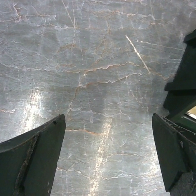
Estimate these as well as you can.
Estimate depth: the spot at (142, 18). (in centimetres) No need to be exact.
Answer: Its depth is about 24 cm.
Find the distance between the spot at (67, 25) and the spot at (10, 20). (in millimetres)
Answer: Straight line: 68 mm.
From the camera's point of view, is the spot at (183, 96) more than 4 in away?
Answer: Yes.
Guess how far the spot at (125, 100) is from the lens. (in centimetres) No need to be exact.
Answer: About 24 cm.
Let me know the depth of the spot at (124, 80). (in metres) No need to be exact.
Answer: It's about 0.24 m away.
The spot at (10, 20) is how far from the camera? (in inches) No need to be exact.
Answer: I'd say 8 in.
